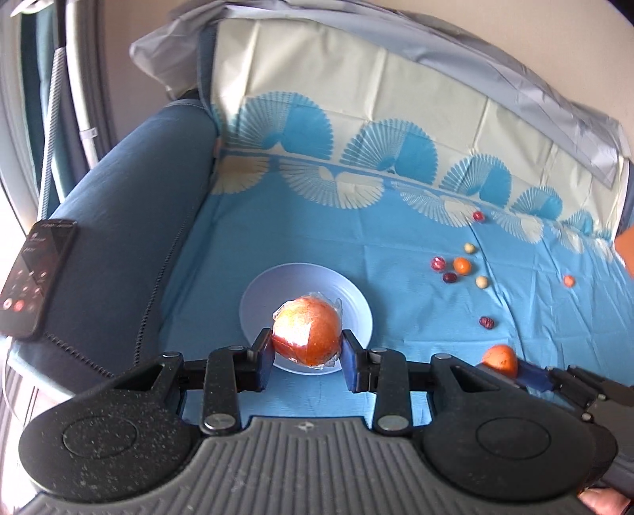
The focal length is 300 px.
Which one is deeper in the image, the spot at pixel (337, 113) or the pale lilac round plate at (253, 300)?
spot at pixel (337, 113)
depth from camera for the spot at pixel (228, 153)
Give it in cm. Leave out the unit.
65.5
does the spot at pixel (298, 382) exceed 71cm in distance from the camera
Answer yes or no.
no
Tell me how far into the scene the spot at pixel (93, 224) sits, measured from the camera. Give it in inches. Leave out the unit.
11.5
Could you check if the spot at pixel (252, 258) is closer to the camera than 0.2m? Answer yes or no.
no
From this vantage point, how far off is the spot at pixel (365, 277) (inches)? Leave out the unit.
20.4
